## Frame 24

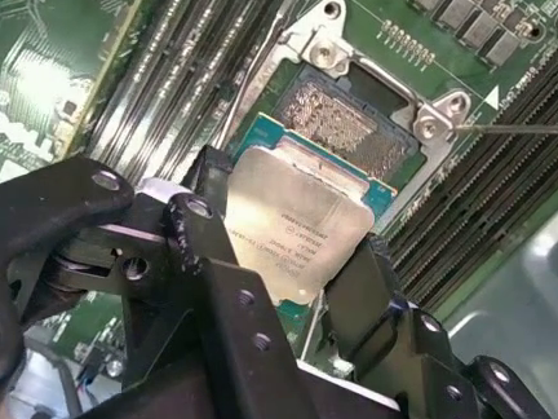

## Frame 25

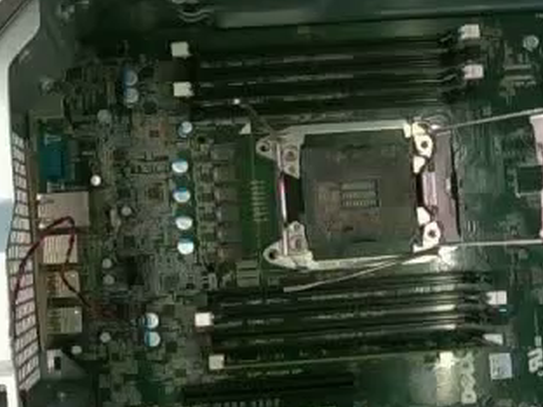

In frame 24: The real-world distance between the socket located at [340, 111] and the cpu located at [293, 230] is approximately 5.7 centimetres.
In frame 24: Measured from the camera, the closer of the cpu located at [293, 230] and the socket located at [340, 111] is the cpu.
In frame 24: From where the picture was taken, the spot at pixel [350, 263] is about 15.4 centimetres away.
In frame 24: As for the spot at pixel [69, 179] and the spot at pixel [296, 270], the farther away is the spot at pixel [296, 270].
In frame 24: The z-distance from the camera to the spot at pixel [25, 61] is 17.9 centimetres.
